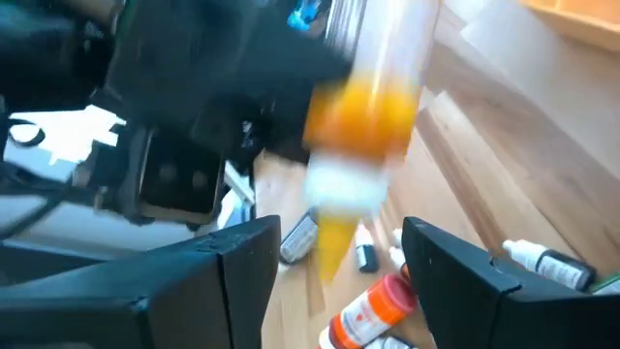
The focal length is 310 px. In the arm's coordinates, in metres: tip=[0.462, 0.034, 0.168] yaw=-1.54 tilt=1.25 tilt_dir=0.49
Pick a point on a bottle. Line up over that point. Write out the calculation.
Bottle: at (543, 261)
Going straight down, the gripper lands at: (346, 228)
Offset right in the picture ≈ 0.011 m
Offset up in the picture ≈ 0.022 m (as if seen from straight overhead; perspective puts the point's pixel below the landing spot)
Picture right, in the arm's axes = (cos(yaw), sin(yaw)) = (cos(-1.54), sin(-1.54)) = (0.031, -1.000)
Picture up, in the arm's axes = (-sin(yaw), cos(yaw)) = (1.000, 0.031)
Move = offset right * picture right + offset up * picture up = 0.011 * (0.031, -1.000) + 0.022 * (1.000, 0.031) = (0.022, -0.010) m
New position = tip + move = (0.462, 0.034) + (0.022, -0.010) = (0.484, 0.024) m
Length of the move = sqrt(0.022^2 + (-0.010)^2) = 0.024 m
Lined up to begin with (within 0.02 m)? 0.024 >= 0.02, so no
